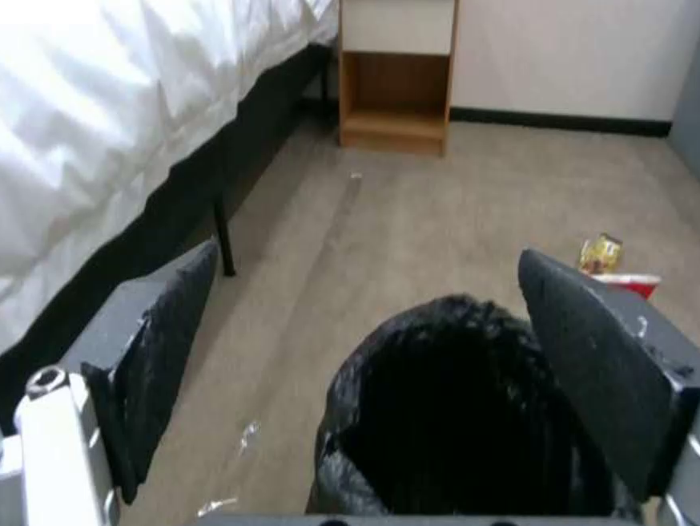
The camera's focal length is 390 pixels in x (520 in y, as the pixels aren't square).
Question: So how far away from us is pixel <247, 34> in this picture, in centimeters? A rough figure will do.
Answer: roughly 78 cm

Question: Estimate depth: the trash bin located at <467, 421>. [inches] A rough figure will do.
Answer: roughly 19 in

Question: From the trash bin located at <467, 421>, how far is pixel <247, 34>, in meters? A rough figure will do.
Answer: roughly 0.67 m

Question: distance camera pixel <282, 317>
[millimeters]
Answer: roughly 883 mm

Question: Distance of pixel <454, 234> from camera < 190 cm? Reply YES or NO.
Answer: YES

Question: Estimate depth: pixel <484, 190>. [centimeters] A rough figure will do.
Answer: roughly 127 cm

